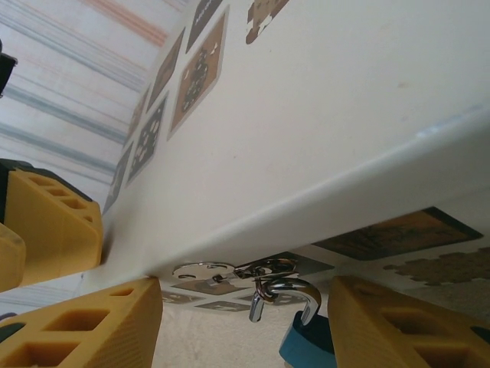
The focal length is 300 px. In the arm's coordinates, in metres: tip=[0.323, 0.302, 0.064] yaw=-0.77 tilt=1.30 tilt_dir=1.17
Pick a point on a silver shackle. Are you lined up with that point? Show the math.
Silver shackle: pixel (294, 289)
Spot straight below the gripper: (245, 291)
Error right in the image ~ 0.009 m
Error up in the image ~ 0.001 m
Image right, in the arm's axes = (cos(yaw), sin(yaw)) = (cos(-0.77), sin(-0.77)) = (0.718, -0.696)
Image up, in the arm's axes = (-sin(yaw), cos(yaw)) = (0.696, 0.718)
Move = error right * image right + error up * image up = 0.009 * (0.718, -0.696) + 0.001 * (0.696, 0.718) = (0.007, -0.006) m
New position = tip + move = (0.323, 0.302) + (0.007, -0.006) = (0.330, 0.296) m
Distance to move = sqrt(0.007**2 + (-0.006)**2) = 0.009 m
Lined up (within 0.02 m)? 0.009 < 0.02, so yes
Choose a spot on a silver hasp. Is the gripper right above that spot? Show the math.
Silver hasp: pixel (229, 269)
Spot straight below the gripper: (245, 291)
Error right in the image ~ 0.009 m (measured parallel to the ground, though from here the point appears left of the landing spot)
Error up in the image ~ 0.001 m
Image right, in the arm's axes = (cos(yaw), sin(yaw)) = (cos(-0.77), sin(-0.77)) = (0.718, -0.696)
Image up, in the arm's axes = (-sin(yaw), cos(yaw)) = (0.696, 0.718)
Move = error right * image right + error up * image up = 0.009 * (0.718, -0.696) + 0.001 * (0.696, 0.718) = (0.007, -0.006) m
New position = tip + move = (0.323, 0.302) + (0.007, -0.006) = (0.330, 0.296) m
Distance to move = sqrt(0.007**2 + (-0.006)**2) = 0.009 m
Lined up (within 0.02 m)? 0.009 < 0.02, so yes
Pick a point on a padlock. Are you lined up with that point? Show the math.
Padlock: pixel (305, 346)
Spot straight below the gripper: (245, 291)
Error right in the image ~ -0.002 m
Error up in the image ~ -0.012 m
Image right, in the arm's axes = (cos(yaw), sin(yaw)) = (cos(-0.77), sin(-0.77)) = (0.718, -0.696)
Image up, in the arm's axes = (-sin(yaw), cos(yaw)) = (0.696, 0.718)
Move = error right * image right + error up * image up = -0.002 * (0.718, -0.696) + (-0.012) * (0.696, 0.718) = (-0.010, -0.007) m
New position = tip + move = (0.323, 0.302) + (-0.010, -0.007) = (0.313, 0.295) m
Distance to move = sqrt((-0.010)**2 + (-0.007)**2) = 0.012 m
Lined up (within 0.02 m)? 0.012 < 0.02, so yes
